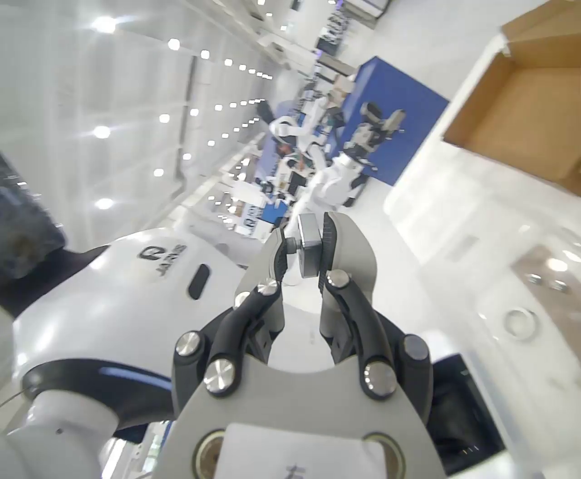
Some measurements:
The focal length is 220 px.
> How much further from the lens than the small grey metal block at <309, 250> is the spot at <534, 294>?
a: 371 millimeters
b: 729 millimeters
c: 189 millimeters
c
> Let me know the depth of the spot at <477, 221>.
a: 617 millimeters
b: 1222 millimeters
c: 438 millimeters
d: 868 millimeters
c
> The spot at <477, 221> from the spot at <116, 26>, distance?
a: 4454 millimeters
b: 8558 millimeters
a
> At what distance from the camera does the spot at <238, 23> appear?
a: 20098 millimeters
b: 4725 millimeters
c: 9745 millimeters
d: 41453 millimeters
b
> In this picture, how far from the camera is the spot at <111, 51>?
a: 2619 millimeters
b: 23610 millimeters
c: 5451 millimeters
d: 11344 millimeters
a
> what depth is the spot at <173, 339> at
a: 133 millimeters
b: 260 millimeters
b
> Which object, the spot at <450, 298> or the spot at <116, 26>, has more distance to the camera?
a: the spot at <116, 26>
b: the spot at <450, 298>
a
